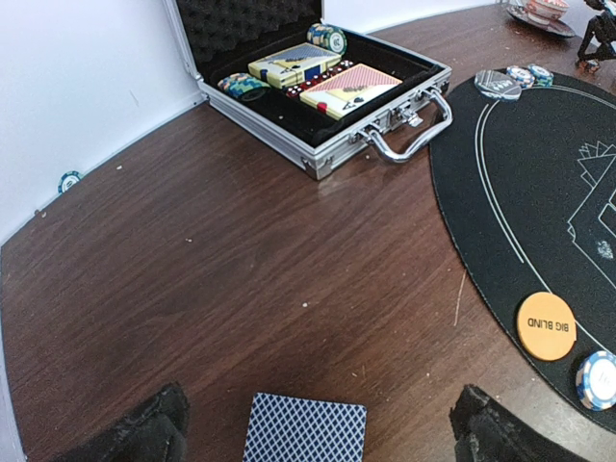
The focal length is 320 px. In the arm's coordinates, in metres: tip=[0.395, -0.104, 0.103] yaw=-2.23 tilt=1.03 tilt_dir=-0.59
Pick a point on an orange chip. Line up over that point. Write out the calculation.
Orange chip: at (546, 321)
Going straight down, the gripper lands at: (334, 419)
Offset right in the image ≈ 0.144 m
Offset up in the image ≈ 0.047 m
Image right, in the arm's axes = (cos(yaw), sin(yaw)) = (cos(-2.23), sin(-2.23)) = (-0.612, -0.790)
Image up, in the arm's axes = (-sin(yaw), cos(yaw)) = (0.790, -0.612)
Move = offset right × image right + offset up × image up = 0.144 × (-0.612, -0.790) + 0.047 × (0.790, -0.612) = (-0.051, -0.143) m
New position = tip + move = (0.395, -0.104) + (-0.051, -0.143) = (0.344, -0.247) m
Length of the move = √((-0.051)² + (-0.143)²) = 0.152 m
Already lined up (within 0.02 m)? 0.152 ≥ 0.02, so no
